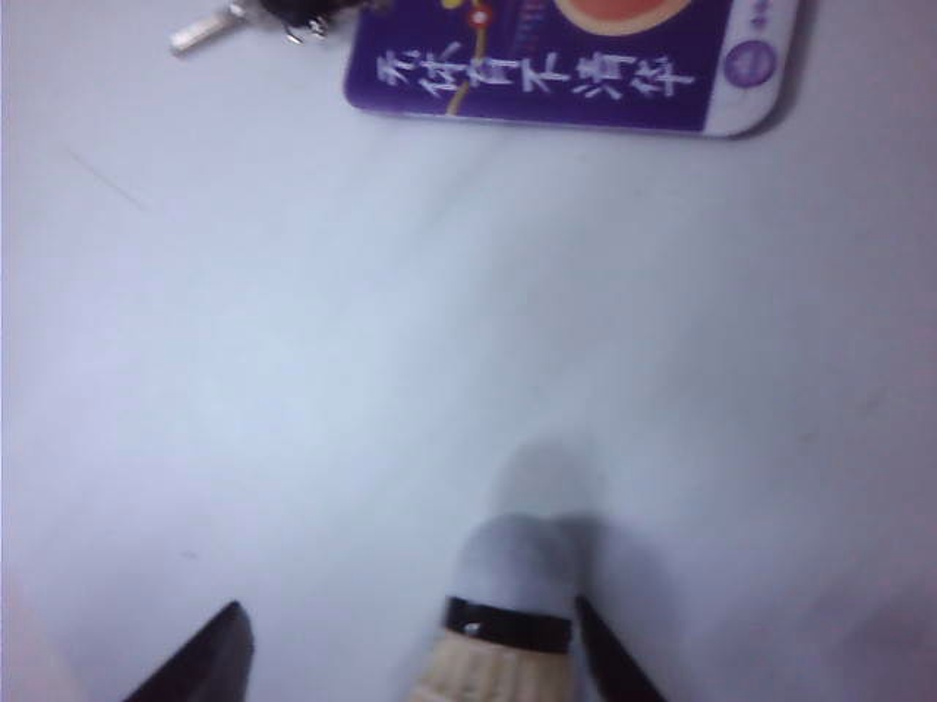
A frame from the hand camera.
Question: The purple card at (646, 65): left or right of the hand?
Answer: right

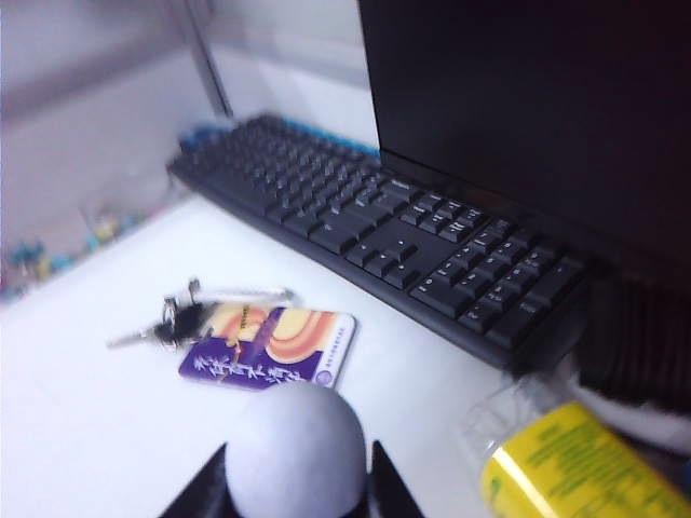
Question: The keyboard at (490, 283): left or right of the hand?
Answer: right

